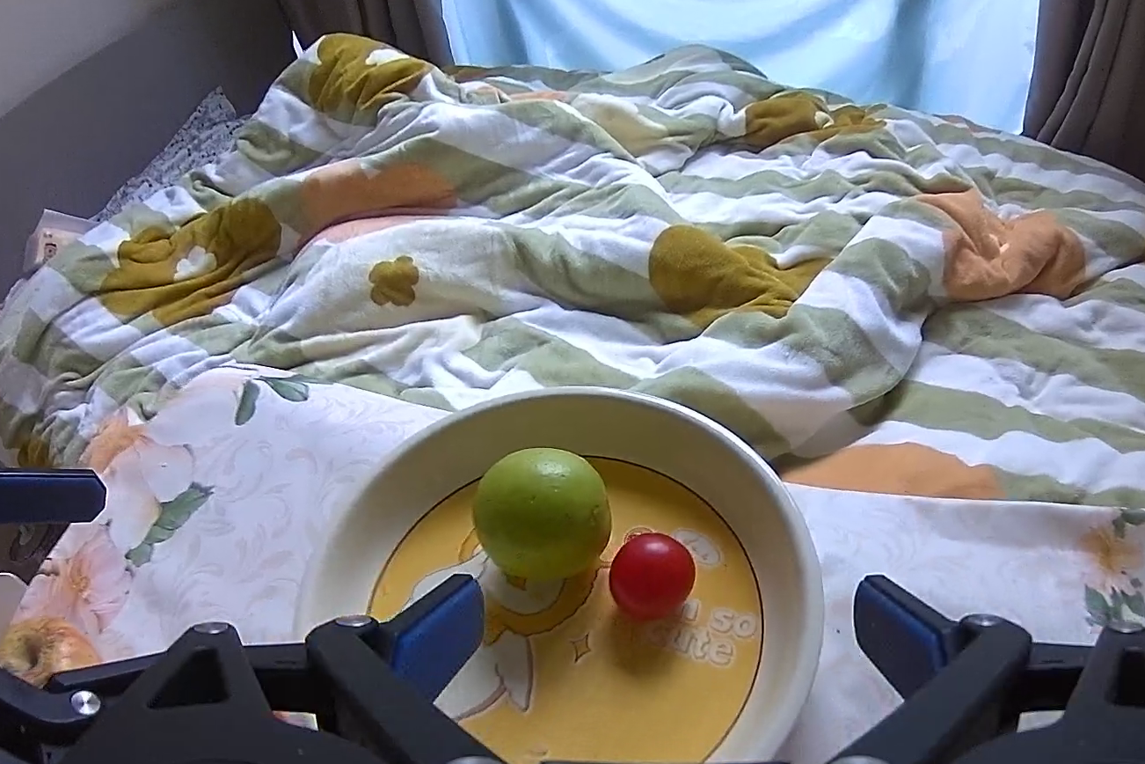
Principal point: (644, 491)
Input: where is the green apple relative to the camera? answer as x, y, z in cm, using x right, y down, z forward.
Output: (-4.2, 3.0, 22.6)
